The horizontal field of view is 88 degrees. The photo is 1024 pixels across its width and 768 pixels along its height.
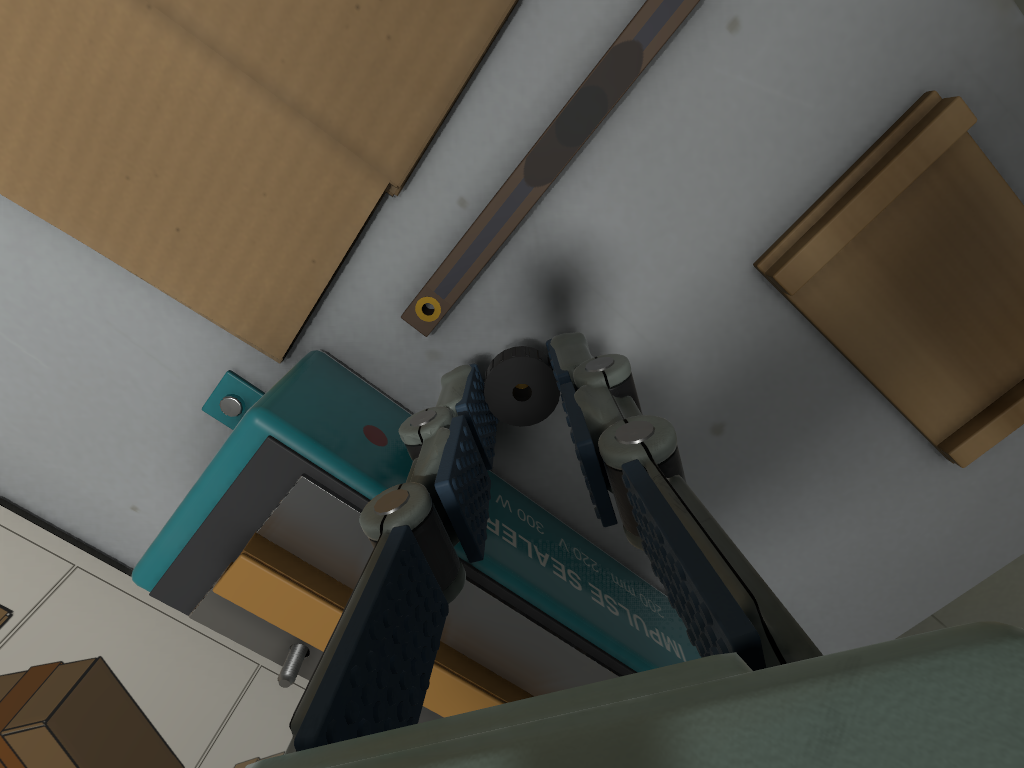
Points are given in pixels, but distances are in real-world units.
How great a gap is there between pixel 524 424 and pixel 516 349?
0.086 ft

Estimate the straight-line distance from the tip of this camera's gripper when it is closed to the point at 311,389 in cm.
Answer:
8.1

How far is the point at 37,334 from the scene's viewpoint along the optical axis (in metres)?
0.221

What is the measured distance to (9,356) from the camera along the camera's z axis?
22.5cm

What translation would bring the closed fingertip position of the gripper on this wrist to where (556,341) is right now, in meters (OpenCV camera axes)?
(0.011, -0.021, 0.005)

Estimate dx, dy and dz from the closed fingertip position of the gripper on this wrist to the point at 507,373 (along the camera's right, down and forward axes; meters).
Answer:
(-0.005, -0.011, 0.008)

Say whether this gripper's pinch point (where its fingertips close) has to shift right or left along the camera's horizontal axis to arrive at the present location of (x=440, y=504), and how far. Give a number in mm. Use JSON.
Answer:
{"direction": "left", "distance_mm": 21}

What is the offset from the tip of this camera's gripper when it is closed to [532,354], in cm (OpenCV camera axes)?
(0.4, -1.7, 1.0)

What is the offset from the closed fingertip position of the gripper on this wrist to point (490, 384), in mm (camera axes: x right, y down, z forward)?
(-11, -7, 10)

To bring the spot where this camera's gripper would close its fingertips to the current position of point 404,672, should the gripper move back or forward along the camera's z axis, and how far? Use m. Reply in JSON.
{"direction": "back", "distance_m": 0.077}

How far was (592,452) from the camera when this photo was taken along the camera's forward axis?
0.116 metres

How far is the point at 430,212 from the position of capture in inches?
8.03

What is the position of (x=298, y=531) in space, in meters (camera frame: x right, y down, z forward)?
(-0.071, 0.049, 0.178)

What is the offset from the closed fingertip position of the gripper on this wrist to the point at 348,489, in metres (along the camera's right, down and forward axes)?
(-0.057, 0.027, 0.004)

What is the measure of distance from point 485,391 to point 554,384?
24 millimetres

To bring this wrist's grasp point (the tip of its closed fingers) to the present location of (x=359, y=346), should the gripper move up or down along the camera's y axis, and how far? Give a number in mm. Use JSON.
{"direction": "up", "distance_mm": 23}

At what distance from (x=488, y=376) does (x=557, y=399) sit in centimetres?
2.5

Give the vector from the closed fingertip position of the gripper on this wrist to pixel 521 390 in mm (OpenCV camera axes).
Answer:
(0, -5, 21)

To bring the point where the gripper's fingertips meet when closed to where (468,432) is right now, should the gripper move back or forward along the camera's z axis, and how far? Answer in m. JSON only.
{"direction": "back", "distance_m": 0.024}

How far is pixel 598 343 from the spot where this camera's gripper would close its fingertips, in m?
0.068
